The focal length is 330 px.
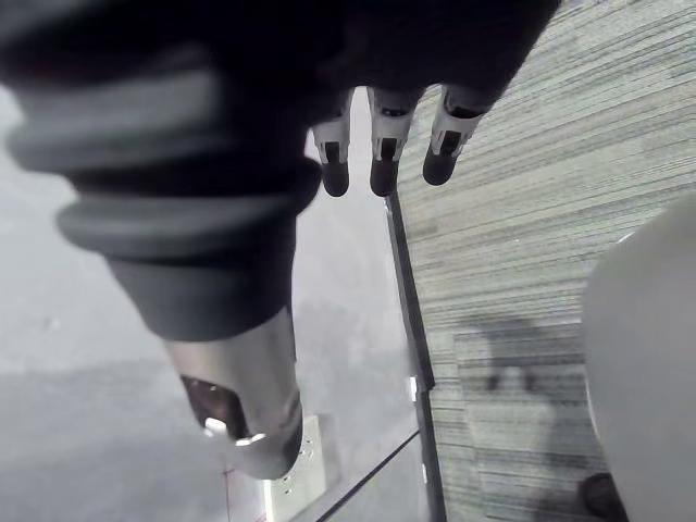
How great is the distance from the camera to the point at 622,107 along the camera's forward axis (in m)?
0.544

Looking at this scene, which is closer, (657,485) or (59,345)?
(657,485)

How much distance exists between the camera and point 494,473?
591mm

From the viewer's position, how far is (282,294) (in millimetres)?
65

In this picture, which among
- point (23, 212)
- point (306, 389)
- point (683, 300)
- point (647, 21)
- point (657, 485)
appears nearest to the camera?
point (657, 485)

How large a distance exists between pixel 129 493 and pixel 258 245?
0.956 feet

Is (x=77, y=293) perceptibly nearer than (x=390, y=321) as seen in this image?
Yes

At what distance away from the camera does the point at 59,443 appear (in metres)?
0.216

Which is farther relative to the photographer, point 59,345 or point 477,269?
point 477,269

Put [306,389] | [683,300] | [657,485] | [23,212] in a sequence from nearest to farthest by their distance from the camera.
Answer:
1. [657,485]
2. [683,300]
3. [23,212]
4. [306,389]

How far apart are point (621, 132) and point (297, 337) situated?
62.5cm

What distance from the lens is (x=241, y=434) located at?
72mm

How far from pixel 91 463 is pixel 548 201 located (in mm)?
710

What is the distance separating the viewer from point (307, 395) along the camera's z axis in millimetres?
429

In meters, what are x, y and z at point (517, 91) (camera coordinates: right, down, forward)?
(0.350, -0.355, 0.643)

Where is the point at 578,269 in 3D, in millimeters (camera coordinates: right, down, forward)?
(405, -6, 554)

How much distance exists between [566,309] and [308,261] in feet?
1.456

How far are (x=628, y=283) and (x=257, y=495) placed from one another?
0.359 m

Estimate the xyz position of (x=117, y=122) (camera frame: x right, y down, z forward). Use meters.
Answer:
(-0.026, -0.018, 0.038)

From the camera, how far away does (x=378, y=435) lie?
21.63 inches

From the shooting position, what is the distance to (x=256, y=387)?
0.227ft

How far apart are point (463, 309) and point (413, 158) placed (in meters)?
0.361

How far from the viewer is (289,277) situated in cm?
7.0
